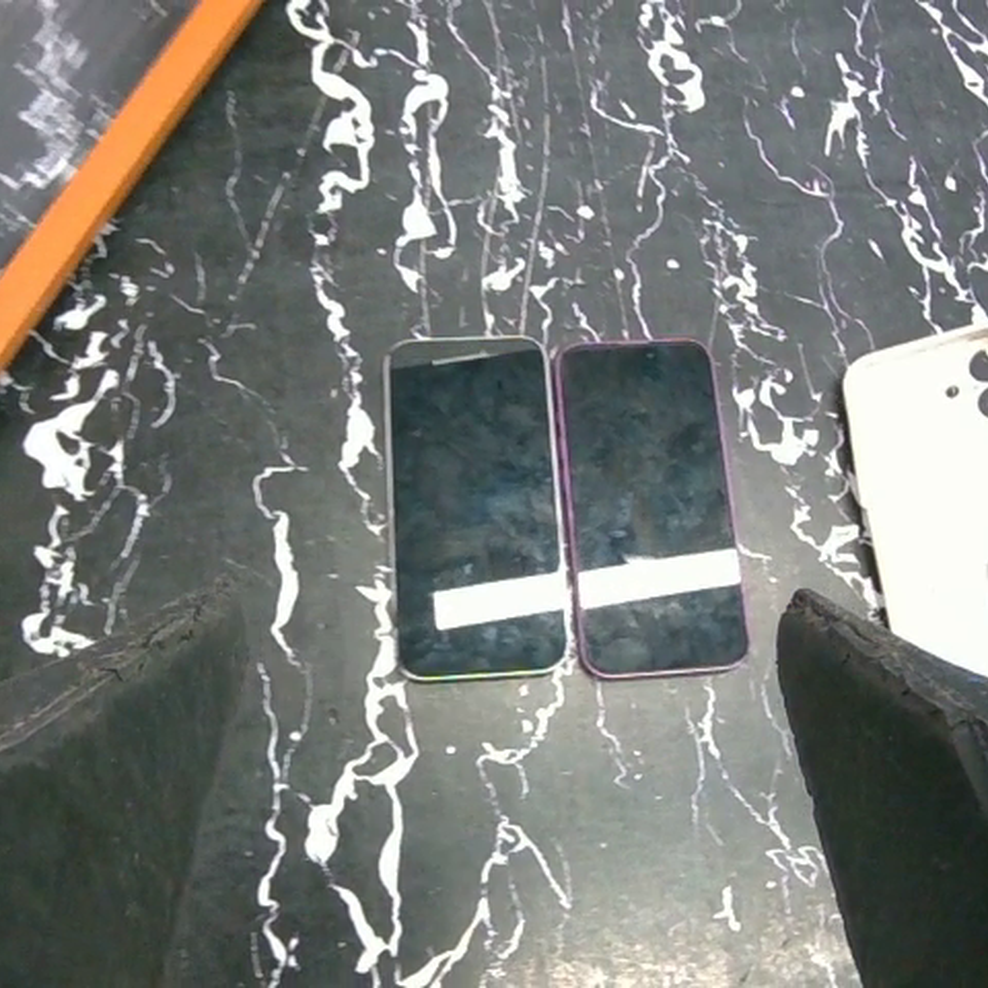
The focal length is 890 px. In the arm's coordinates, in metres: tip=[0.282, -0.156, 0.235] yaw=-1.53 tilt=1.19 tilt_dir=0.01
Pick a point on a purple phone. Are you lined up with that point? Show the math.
Purple phone: pixel (657, 587)
Going straight down, the gripper lands at: (466, 711)
Offset right in the image ~ 0.079 m
Offset up in the image ~ 0.052 m
Image right, in the arm's axes = (cos(yaw), sin(yaw)) = (cos(-1.53), sin(-1.53)) = (0.041, -0.999)
Image up, in the arm's axes = (-sin(yaw), cos(yaw)) = (0.999, 0.041)
Move = offset right * image right + offset up * image up = 0.079 * (0.041, -0.999) + 0.052 * (0.999, 0.041) = (0.055, -0.077) m
New position = tip + move = (0.282, -0.156) + (0.055, -0.077) = (0.337, -0.233) m
Distance to move = sqrt(0.055**2 + (-0.077)**2) = 0.095 m
Lined up (within 0.02 m)? 0.095 >= 0.02, so no
